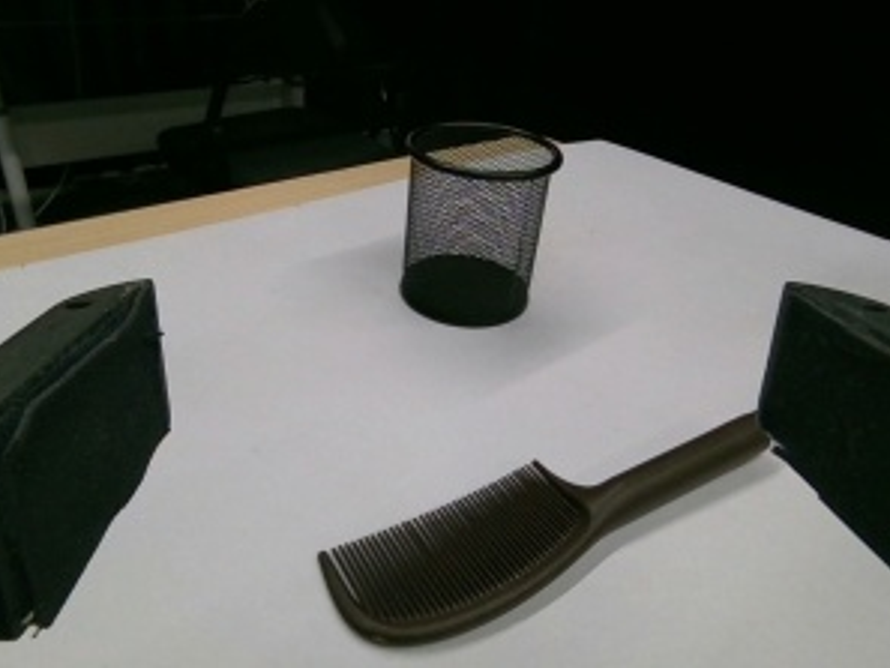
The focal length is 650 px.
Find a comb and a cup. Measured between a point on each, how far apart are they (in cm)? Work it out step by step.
Comb: at (442, 570), depth ~ 24.3 cm
Cup: at (489, 217), depth ~ 35.6 cm
Offset in the image plane ~ 15.1 cm
Depth offset = 35.6 - 24.3 = 11.3 cm
Distance = sqrt(offset in the image plane**2 + depth offset**2) = sqrt(15.1**2 + 11.3**2) = 18.9 cm
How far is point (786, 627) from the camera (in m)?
0.24
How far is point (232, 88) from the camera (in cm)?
172.9
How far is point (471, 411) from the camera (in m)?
0.33
